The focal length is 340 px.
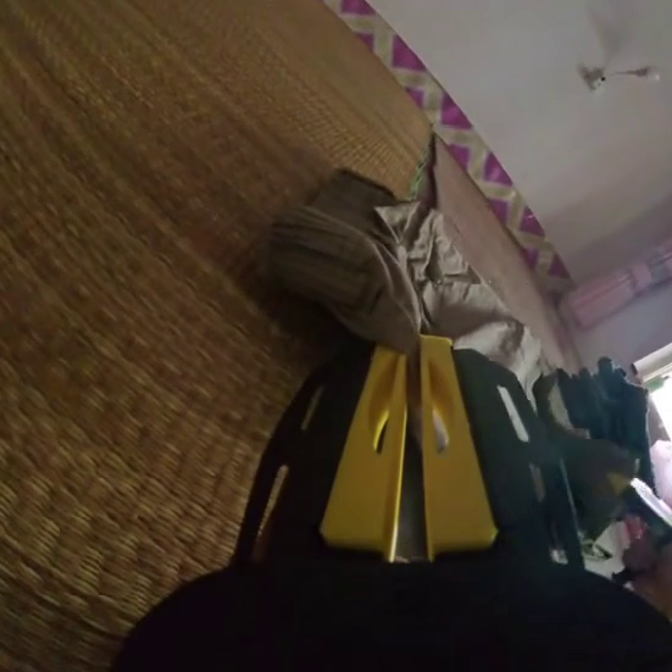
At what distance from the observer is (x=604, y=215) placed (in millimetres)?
1761

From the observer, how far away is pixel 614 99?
124.4 cm

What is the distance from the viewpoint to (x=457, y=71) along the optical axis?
145.8cm

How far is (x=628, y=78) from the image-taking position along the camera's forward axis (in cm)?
111.7

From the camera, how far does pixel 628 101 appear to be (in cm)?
121.3

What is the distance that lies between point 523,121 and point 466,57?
0.504 m

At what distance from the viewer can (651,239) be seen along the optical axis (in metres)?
1.724

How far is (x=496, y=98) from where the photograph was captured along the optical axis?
59.24 inches

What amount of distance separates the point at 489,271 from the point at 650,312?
1712 mm

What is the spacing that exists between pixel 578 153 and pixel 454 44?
100.7 cm

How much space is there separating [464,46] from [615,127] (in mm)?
1050

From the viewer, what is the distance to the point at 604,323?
6.120ft

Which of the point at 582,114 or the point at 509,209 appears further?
the point at 509,209

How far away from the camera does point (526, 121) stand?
60.78 inches

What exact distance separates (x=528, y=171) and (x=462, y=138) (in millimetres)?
477

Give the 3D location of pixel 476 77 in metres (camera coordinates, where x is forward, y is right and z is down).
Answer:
(1.455, 0.687, -1.440)

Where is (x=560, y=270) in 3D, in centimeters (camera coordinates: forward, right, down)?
(211.8, 162.5, -49.6)

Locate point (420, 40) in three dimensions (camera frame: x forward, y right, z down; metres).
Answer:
(1.388, 0.348, -1.578)

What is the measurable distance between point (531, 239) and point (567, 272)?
0.445m
